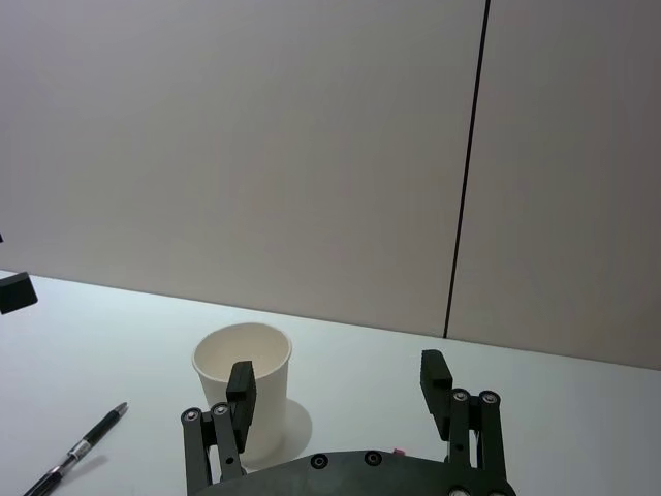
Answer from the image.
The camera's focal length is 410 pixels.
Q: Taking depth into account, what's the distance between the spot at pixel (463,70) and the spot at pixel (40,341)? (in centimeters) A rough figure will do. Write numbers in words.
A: sixty-seven centimetres
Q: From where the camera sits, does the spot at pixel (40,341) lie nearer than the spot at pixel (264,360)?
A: no
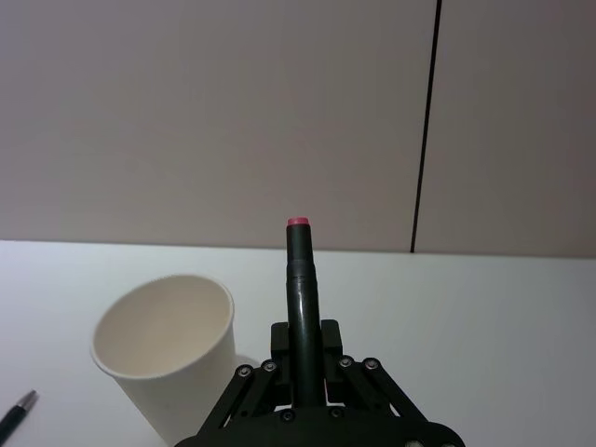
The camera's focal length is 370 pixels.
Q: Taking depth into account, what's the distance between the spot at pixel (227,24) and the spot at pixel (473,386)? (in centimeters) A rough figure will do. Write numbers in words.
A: forty centimetres
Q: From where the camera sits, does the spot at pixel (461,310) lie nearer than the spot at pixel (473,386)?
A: no
